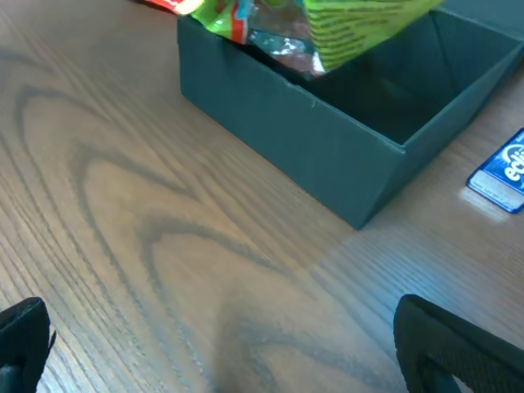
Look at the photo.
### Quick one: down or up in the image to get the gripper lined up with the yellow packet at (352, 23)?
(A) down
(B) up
B

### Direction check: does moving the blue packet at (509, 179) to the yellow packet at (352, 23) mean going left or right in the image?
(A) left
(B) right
A

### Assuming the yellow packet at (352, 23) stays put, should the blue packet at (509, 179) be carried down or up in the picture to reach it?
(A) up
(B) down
A

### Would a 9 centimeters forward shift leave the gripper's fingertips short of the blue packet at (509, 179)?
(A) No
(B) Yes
B

